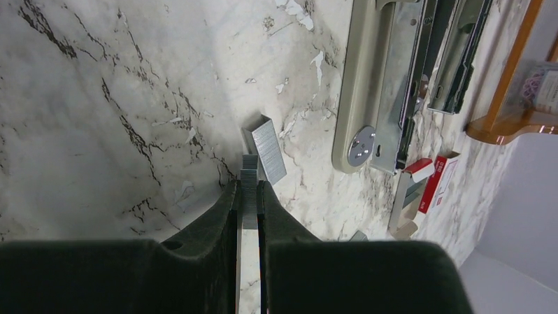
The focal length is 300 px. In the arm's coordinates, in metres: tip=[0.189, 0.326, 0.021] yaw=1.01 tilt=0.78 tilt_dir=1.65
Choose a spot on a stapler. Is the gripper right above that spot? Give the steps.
Stapler: pixel (391, 69)
Spot straight below the gripper: (243, 179)
Gap right in the image ~ 0.082 m
Gap up in the image ~ 0.049 m
Image right, in the arm's axes = (cos(yaw), sin(yaw)) = (cos(1.01), sin(1.01)) = (0.532, 0.847)
Image up, in the arm's axes = (-sin(yaw), cos(yaw)) = (-0.847, 0.532)
Move = gap right * image right + gap up * image up = 0.082 * (0.532, 0.847) + 0.049 * (-0.847, 0.532) = (0.002, 0.096) m
New position = tip + move = (0.189, 0.326) + (0.002, 0.096) = (0.191, 0.422) m
Distance to move = sqrt(0.002**2 + 0.096**2) = 0.096 m
Lined up (within 0.02 m)? 0.096 >= 0.02, so no
